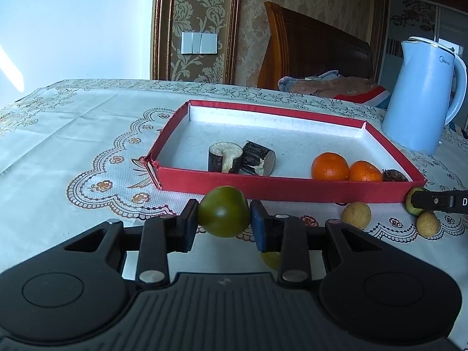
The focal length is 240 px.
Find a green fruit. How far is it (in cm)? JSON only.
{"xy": [223, 212], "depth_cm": 13.4}
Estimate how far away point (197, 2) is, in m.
0.863
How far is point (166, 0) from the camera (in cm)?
77.2
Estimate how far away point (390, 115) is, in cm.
43.7
